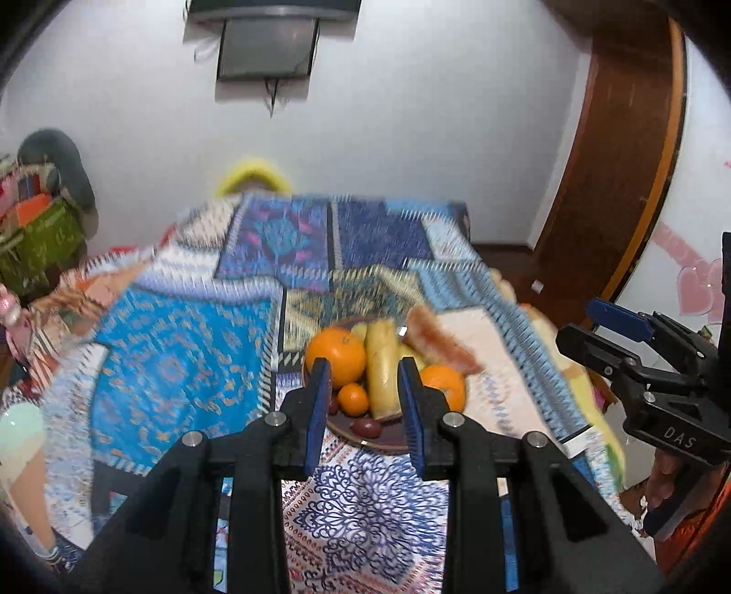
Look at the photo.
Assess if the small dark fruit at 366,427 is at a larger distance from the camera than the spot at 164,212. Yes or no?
No
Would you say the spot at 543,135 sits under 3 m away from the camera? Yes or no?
Yes
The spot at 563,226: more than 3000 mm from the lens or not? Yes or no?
No
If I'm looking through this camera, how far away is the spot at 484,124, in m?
1.302
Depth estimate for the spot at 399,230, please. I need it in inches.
23.0
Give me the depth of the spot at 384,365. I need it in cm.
27.5
